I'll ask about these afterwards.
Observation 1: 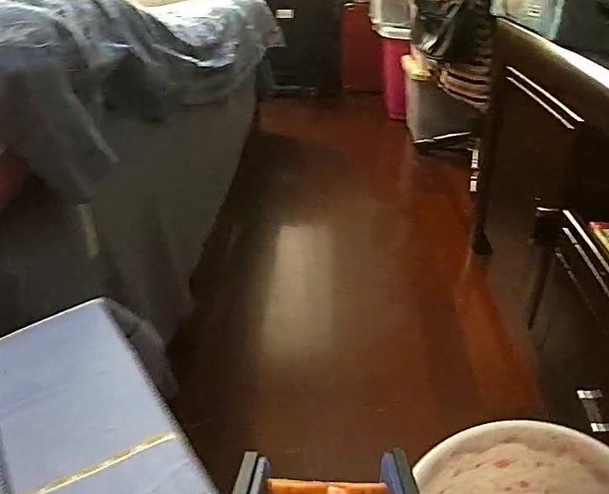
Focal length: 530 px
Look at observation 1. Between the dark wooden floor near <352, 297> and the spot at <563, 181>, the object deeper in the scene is the dark wooden floor near <352, 297>.
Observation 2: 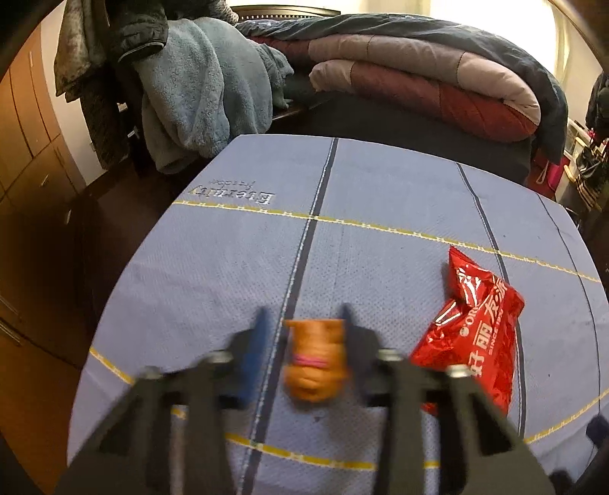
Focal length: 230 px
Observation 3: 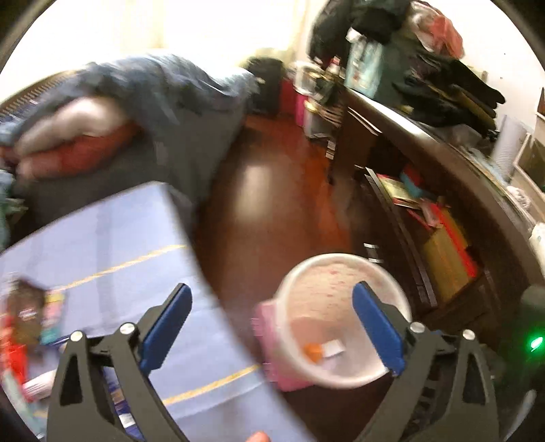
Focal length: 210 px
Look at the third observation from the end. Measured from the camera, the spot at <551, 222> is 34.0 inches away.
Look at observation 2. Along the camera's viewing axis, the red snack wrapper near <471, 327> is 3.9 inches out.
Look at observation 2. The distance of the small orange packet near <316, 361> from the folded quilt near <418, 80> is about 20.3 inches.
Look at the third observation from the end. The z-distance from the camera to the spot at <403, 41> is 84.2 inches.
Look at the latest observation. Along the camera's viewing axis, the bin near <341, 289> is 16.0 inches out.
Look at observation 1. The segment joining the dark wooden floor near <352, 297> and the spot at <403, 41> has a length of 55.0 inches.
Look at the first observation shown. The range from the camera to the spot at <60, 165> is 16.8 inches.
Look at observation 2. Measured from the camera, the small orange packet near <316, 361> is 3.9 inches away.
